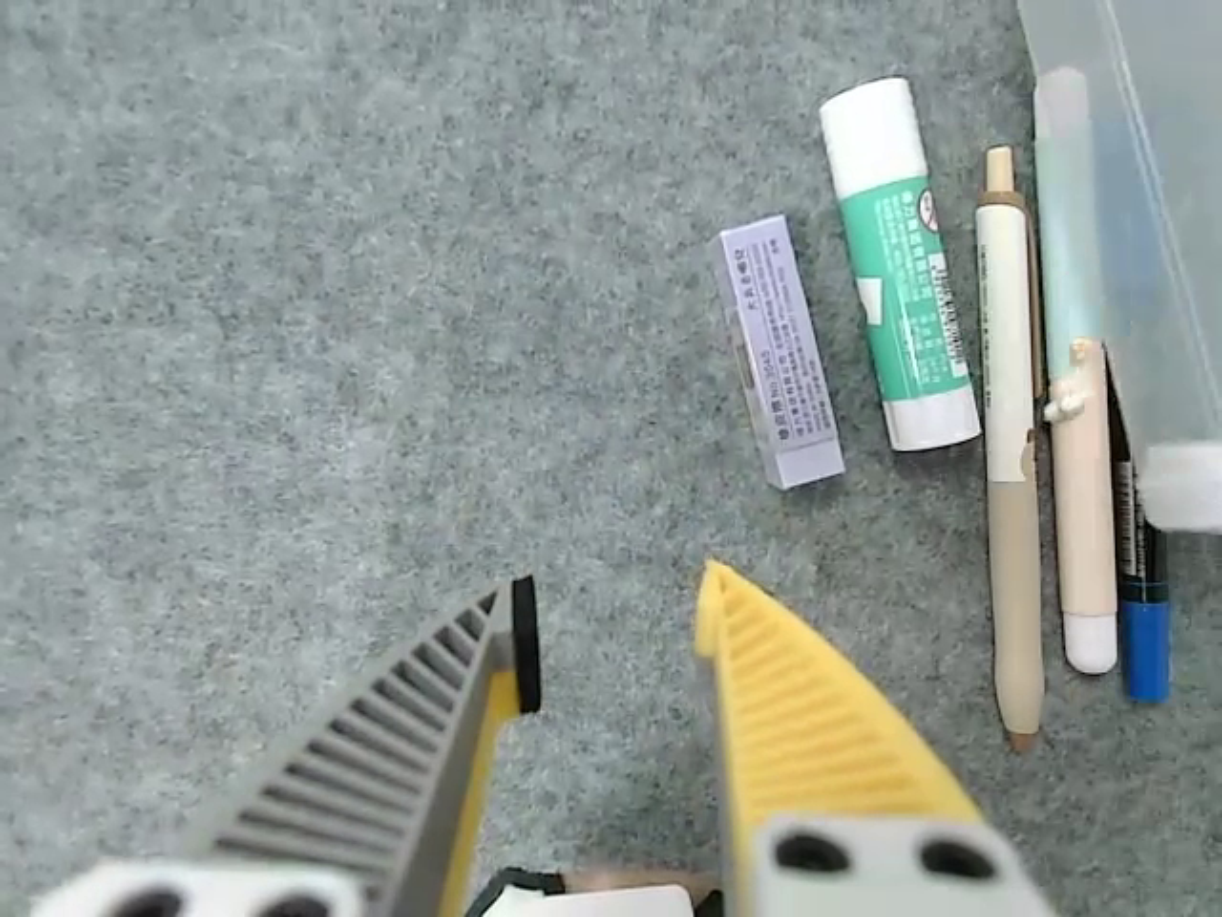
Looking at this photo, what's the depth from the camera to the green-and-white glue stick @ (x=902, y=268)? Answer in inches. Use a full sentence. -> Looking through the camera, the green-and-white glue stick @ (x=902, y=268) is about 7.4 inches away.
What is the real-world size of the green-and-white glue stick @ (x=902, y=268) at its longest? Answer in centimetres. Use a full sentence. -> The true length of the green-and-white glue stick @ (x=902, y=268), not its pixel size, is 8.0 centimetres.
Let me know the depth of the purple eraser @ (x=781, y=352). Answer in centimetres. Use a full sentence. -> Seen from the camera, the purple eraser @ (x=781, y=352) lies at a depth of 19.1 centimetres.
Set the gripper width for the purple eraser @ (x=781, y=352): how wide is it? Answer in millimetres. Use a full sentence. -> Width-wise, the purple eraser @ (x=781, y=352) comes in at 17 millimetres.
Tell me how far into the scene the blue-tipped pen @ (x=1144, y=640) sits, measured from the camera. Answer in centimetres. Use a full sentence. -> The blue-tipped pen @ (x=1144, y=640) has a depth from the camera of 20.8 centimetres.
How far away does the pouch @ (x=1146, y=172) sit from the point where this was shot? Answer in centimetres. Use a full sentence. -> The depth of the pouch @ (x=1146, y=172) is 20.4 centimetres.
